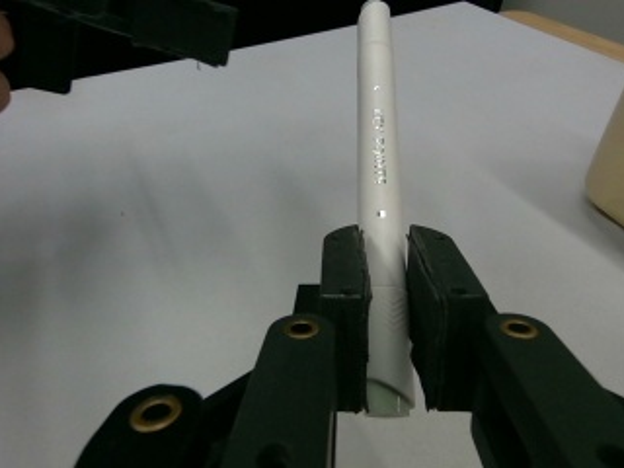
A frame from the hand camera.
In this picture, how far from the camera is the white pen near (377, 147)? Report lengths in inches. Roughly 4.1 inches
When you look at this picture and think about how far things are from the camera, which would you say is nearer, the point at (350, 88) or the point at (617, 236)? The point at (617, 236)
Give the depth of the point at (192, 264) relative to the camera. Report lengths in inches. Roughly 8.7 inches
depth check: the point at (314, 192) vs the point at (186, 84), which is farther The point at (186, 84)
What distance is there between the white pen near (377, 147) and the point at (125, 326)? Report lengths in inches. Roughly 5.8 inches
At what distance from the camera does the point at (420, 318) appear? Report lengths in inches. Roughly 3.1 inches
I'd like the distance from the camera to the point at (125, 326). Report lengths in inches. Roughly 7.7 inches
